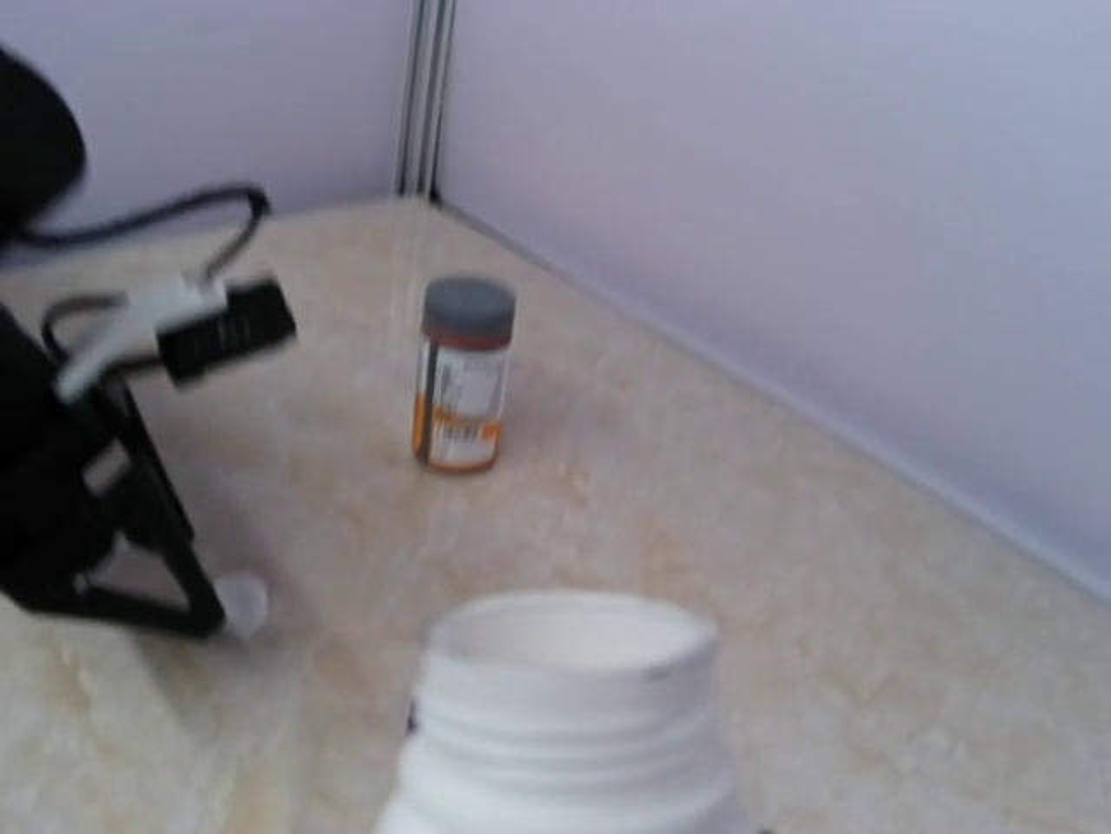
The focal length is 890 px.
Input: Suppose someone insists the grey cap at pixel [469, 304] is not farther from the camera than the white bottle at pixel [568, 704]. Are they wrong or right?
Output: Wrong
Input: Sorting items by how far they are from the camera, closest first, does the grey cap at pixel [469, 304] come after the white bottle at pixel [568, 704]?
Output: Yes
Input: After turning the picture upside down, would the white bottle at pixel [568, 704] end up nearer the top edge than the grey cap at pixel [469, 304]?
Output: Yes
